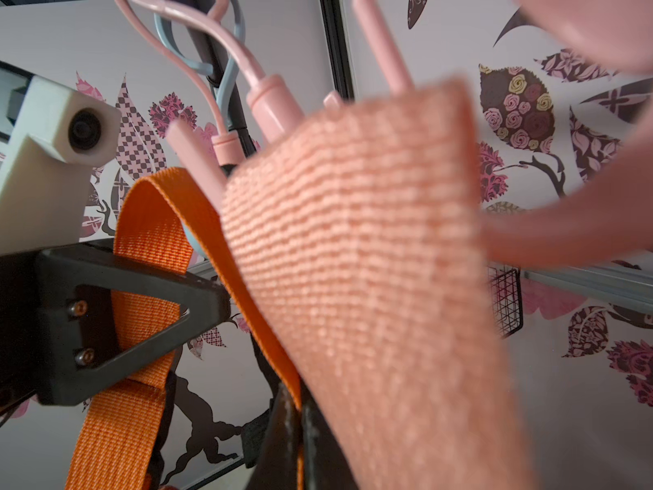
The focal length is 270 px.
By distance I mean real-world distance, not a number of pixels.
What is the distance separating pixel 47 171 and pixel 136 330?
8.4cm

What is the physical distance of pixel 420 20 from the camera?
0.43 m

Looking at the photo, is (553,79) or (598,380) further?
(598,380)

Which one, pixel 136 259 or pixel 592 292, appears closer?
pixel 136 259

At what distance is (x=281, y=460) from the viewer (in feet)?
0.21

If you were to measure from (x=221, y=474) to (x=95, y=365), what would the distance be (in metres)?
0.72

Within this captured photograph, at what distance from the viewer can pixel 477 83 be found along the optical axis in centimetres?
39.4

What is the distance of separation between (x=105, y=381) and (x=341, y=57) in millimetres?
679

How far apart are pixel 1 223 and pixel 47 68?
0.54 meters

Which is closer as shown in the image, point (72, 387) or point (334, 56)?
point (72, 387)

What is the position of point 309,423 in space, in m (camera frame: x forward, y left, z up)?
(0.071, 0.005, -0.042)

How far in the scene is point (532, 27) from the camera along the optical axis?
32.2 cm

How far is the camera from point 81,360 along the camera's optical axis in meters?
0.12

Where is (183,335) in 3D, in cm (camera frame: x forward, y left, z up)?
(12.2, 6.6, -3.8)

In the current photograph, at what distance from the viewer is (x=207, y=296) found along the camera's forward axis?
0.394 ft

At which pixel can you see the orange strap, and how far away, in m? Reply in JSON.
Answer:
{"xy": [148, 237], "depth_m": 0.125}

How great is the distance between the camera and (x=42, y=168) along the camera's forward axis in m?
0.12

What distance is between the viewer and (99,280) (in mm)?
113
